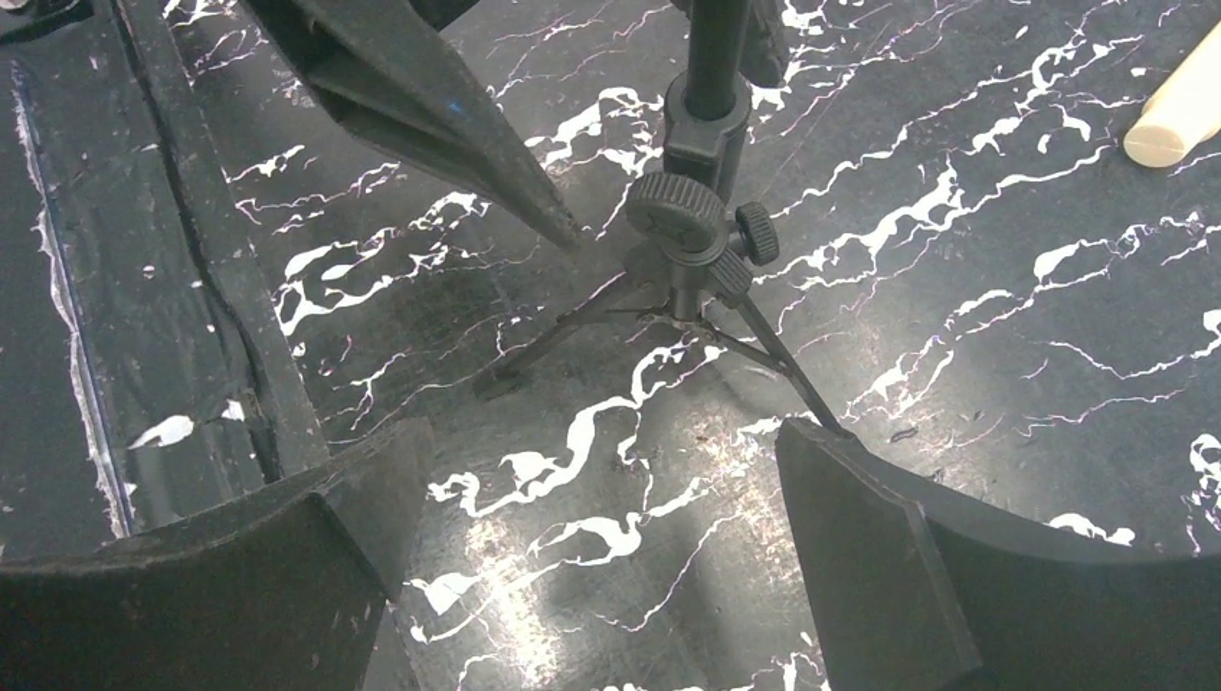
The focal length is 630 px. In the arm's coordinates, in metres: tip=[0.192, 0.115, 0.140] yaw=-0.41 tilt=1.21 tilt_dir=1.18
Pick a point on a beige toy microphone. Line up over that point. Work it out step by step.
Beige toy microphone: pixel (1181, 115)
Where the gripper would land: (619, 492)
Gap right in the image ≈ 0.259 m
Gap up in the image ≈ 0.159 m
Image right, in the arm's axes = (cos(yaw), sin(yaw)) = (cos(-0.41), sin(-0.41)) = (0.917, -0.399)
Image up, in the arm's axes = (-sin(yaw), cos(yaw)) = (0.399, 0.917)
Move = gap right × image right + gap up × image up = 0.259 × (0.917, -0.399) + 0.159 × (0.399, 0.917) = (0.301, 0.042) m
Goal = tip + move = (0.192, 0.115) + (0.301, 0.042) = (0.493, 0.157) m
Distance to move = √(0.301² + 0.042²) = 0.304 m
Lined up before the move (within 0.02 m)? 0.304 ≥ 0.02, so no
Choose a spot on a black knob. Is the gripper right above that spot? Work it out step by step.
Black knob: pixel (752, 216)
Where the gripper would land: (619, 492)
Gap right in the image ≈ 0.049 m
Gap up in the image ≈ 0.080 m
Image right, in the arm's axes = (cos(yaw), sin(yaw)) = (cos(-0.41), sin(-0.41)) = (0.917, -0.399)
Image up, in the arm's axes = (-sin(yaw), cos(yaw)) = (0.399, 0.917)
Move = gap right × image right + gap up × image up = 0.049 × (0.917, -0.399) + 0.080 × (0.399, 0.917) = (0.077, 0.054) m
Goal = tip + move = (0.192, 0.115) + (0.077, 0.054) = (0.269, 0.169) m
Distance to move = √(0.077² + 0.054²) = 0.094 m
Lined up (within 0.02 m)? 0.094 ≥ 0.02, so no
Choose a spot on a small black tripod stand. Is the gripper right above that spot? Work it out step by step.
Small black tripod stand: pixel (697, 248)
Where the gripper would land: (619, 492)
Gap right in the image ≈ 0.028 m
Gap up in the image ≈ 0.061 m
Image right, in the arm's axes = (cos(yaw), sin(yaw)) = (cos(-0.41), sin(-0.41)) = (0.917, -0.399)
Image up, in the arm's axes = (-sin(yaw), cos(yaw)) = (0.399, 0.917)
Move = gap right × image right + gap up × image up = 0.028 × (0.917, -0.399) + 0.061 × (0.399, 0.917) = (0.050, 0.045) m
Goal = tip + move = (0.192, 0.115) + (0.050, 0.045) = (0.242, 0.160) m
Distance to move = √(0.050² + 0.045²) = 0.067 m
Lined up (within 0.02 m)? 0.067 ≥ 0.02, so no
